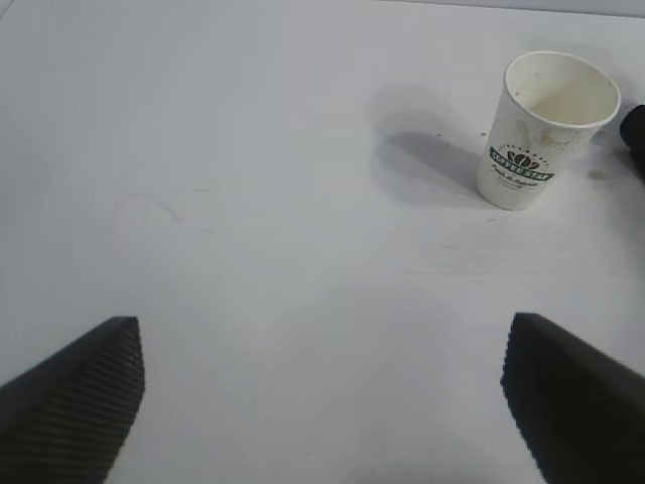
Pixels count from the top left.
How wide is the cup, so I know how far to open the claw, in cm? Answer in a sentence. The real width of the cup is roughly 7.3 cm.
